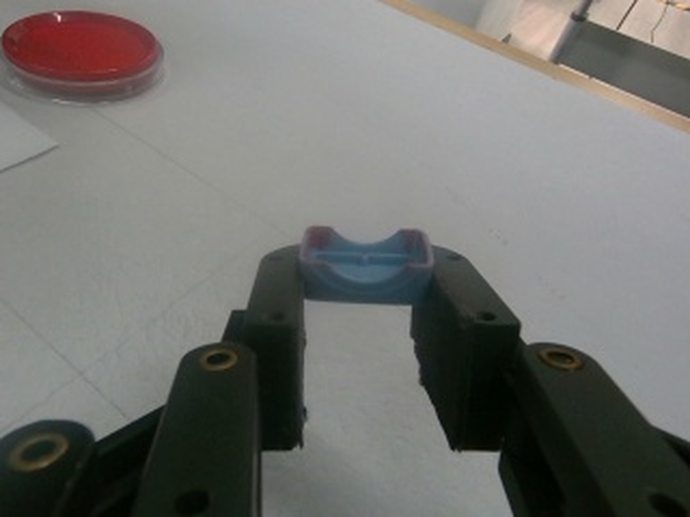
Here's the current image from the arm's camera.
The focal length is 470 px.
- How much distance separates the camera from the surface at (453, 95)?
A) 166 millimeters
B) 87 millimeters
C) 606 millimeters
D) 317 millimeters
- D
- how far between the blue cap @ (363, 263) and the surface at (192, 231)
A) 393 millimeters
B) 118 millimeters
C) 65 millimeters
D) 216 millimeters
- B
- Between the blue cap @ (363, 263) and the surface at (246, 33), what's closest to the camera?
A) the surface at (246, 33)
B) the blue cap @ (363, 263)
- B
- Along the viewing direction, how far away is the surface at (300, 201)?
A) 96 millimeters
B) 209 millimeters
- B
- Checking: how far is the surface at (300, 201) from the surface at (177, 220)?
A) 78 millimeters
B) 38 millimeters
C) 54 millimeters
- C
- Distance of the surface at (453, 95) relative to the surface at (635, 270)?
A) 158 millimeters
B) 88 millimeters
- A
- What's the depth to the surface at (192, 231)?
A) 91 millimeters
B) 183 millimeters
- B
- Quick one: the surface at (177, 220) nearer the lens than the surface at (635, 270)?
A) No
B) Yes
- B
